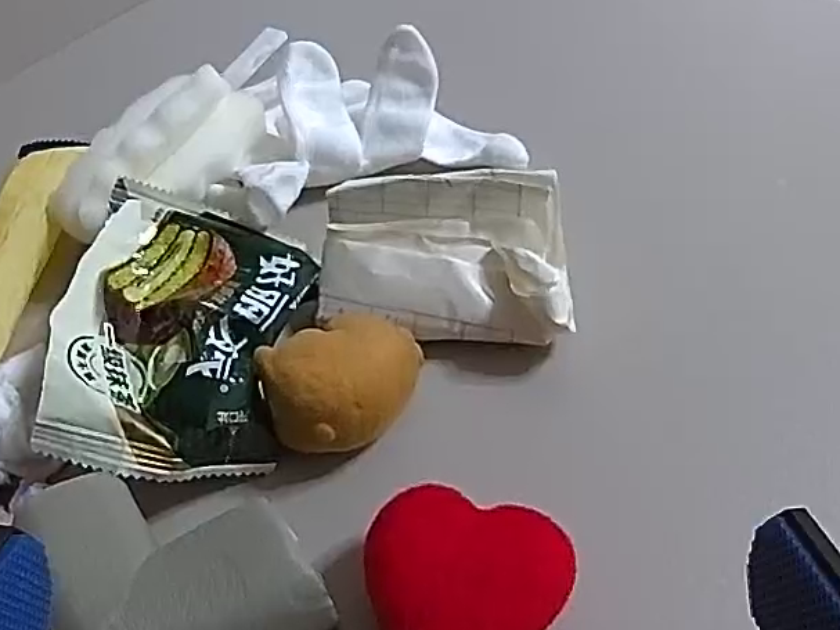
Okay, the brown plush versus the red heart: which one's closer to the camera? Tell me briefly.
Looks like the red heart.

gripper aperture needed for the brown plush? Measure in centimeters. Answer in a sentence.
I'd put it at 4.2 cm.

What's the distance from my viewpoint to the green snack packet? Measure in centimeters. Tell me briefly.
Depth: 24.3 cm.

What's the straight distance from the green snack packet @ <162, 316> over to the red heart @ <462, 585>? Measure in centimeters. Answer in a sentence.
They're about 12.1 cm apart.

